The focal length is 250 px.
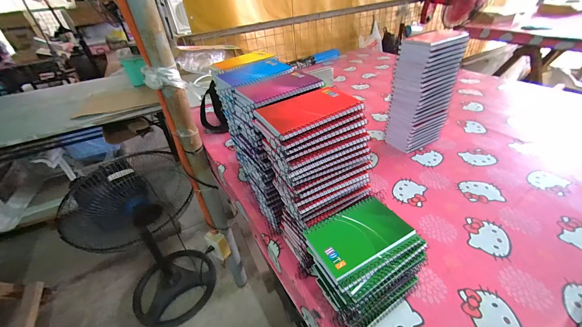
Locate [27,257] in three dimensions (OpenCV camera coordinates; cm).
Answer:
(-154.5, 55.0, 147.4)

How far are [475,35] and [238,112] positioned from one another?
7.252ft

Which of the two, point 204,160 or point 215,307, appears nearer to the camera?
point 204,160

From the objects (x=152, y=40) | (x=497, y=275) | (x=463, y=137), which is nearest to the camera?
(x=497, y=275)

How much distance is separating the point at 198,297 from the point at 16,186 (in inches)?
61.81

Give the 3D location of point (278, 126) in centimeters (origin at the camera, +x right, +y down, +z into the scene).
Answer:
(-1.5, -4.7, 31.7)

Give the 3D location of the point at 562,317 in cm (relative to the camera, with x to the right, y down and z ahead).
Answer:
(39.6, 22.5, 36.7)

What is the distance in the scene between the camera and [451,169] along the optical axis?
641mm

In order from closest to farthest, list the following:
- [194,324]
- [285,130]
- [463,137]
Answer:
[285,130]
[463,137]
[194,324]

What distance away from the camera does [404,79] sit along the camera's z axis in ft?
2.063

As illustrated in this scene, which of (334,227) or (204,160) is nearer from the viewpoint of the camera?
(334,227)

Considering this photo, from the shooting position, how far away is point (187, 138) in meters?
0.770

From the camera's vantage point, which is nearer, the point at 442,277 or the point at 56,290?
the point at 442,277

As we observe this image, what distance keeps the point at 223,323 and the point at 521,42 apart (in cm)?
280.6

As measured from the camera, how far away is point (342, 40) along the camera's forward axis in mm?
1665

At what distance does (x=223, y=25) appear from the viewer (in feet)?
4.338

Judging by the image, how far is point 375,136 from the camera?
0.807 meters

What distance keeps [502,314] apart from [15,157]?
2.595m

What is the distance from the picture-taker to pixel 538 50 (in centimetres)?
161.6

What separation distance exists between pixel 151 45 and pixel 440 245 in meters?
0.780

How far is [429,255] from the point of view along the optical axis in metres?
0.460

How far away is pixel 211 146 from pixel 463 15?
6.102 ft

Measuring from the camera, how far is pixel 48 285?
1.397 m
